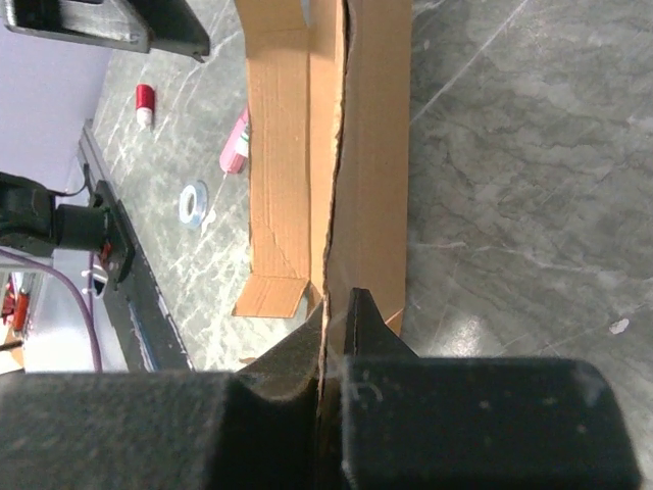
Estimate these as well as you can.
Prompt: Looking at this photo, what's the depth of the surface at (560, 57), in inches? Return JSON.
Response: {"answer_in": 8}

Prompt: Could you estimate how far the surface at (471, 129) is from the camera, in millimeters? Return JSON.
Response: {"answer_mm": 232}

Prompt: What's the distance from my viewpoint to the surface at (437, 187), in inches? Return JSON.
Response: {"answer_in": 10}

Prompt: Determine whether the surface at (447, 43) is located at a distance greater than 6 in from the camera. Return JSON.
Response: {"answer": true}

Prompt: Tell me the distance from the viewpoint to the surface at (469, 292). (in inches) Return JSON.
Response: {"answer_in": 9}

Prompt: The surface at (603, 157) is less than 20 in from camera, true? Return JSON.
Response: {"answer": true}

